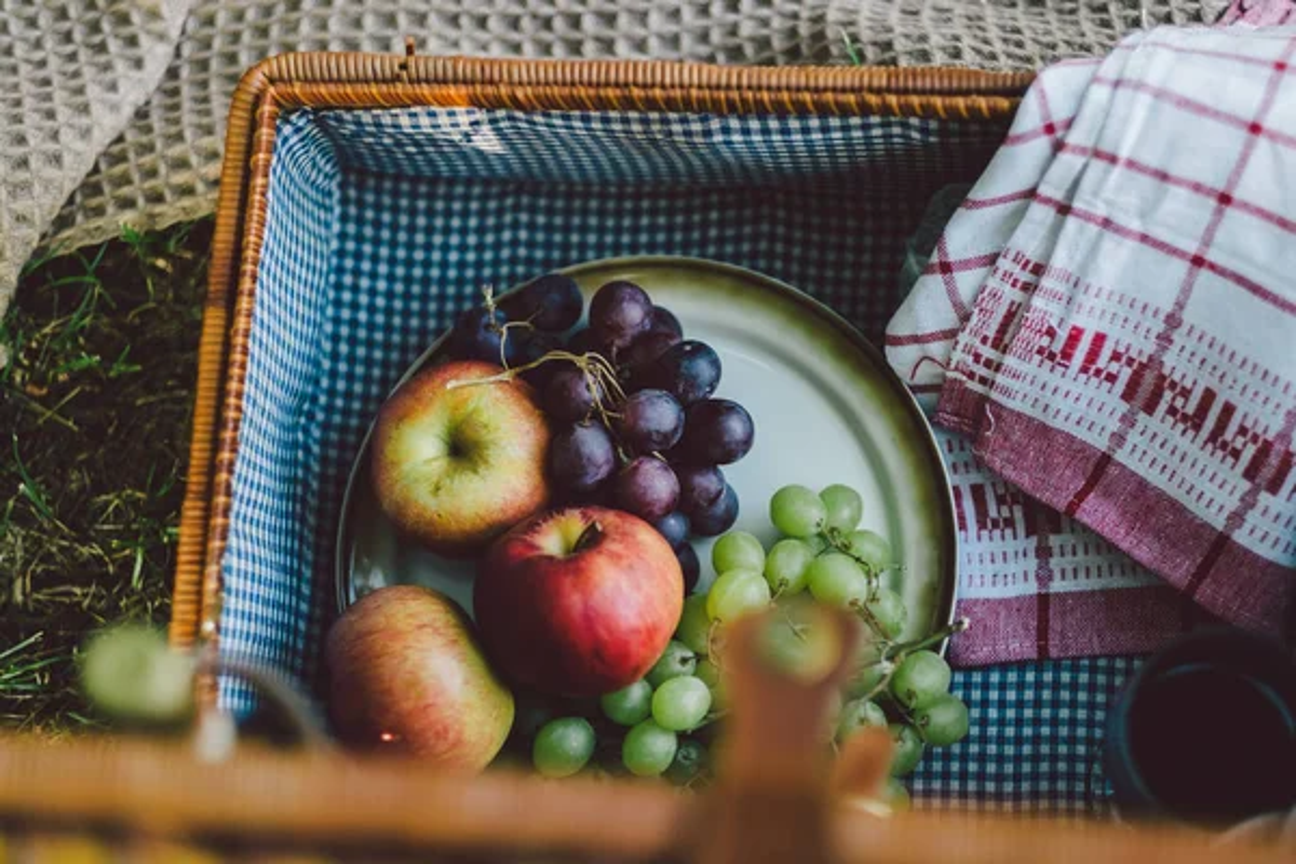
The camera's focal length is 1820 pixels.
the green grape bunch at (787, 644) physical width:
12.3 centimetres
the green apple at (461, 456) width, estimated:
7.5 centimetres
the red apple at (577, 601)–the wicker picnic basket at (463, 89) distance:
21.9 centimetres
